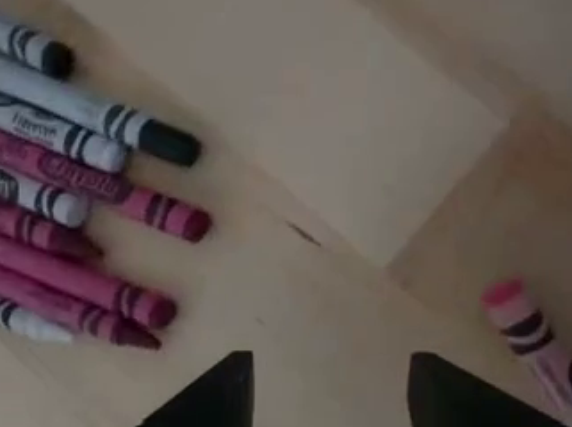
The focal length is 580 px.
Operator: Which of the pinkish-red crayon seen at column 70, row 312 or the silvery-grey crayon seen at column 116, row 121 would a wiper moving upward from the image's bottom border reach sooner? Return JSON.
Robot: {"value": "the pinkish-red crayon"}
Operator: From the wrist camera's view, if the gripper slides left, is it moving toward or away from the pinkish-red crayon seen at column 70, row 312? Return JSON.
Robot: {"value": "toward"}
